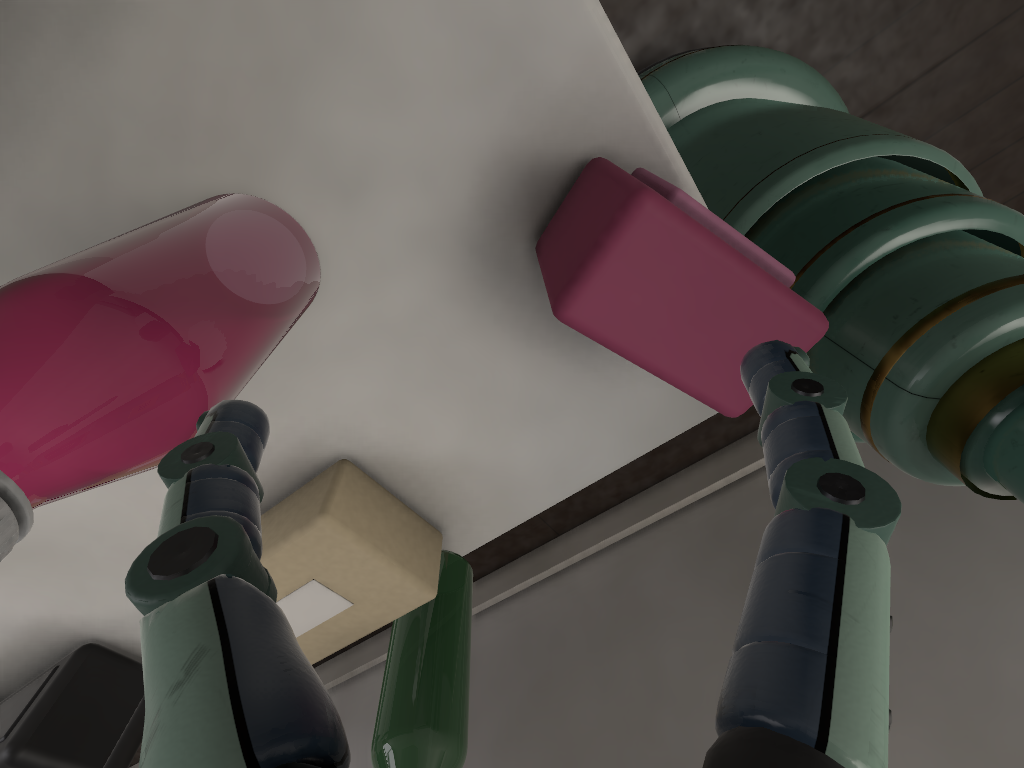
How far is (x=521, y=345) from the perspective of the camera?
0.840ft

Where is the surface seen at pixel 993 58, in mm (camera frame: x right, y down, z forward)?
(824, -557, 834)

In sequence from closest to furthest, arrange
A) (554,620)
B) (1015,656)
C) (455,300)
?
(455,300)
(1015,656)
(554,620)

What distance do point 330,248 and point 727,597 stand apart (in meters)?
1.10

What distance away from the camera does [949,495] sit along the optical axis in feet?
2.97

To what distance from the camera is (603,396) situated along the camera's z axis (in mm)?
275

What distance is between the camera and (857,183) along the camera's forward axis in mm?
434

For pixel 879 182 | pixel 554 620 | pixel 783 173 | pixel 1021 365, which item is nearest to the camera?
pixel 1021 365

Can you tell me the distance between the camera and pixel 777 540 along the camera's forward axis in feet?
0.18

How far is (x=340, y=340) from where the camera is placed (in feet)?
0.82

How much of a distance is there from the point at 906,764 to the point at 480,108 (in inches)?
40.40

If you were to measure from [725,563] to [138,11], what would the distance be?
121.7cm

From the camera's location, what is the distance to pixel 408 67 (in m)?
0.19

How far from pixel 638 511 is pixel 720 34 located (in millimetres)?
1041

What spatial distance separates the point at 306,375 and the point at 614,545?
1200 millimetres

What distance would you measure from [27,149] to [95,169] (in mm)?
25

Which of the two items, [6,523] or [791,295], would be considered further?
[791,295]

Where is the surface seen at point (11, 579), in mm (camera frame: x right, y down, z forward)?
(-344, 134, 335)

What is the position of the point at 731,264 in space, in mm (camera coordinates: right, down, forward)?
(70, -38, 154)

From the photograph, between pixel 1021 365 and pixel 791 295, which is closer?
pixel 791 295

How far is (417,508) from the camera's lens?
31.5 cm

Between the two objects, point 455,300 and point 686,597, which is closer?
point 455,300

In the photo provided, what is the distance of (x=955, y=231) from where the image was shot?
39.7 centimetres
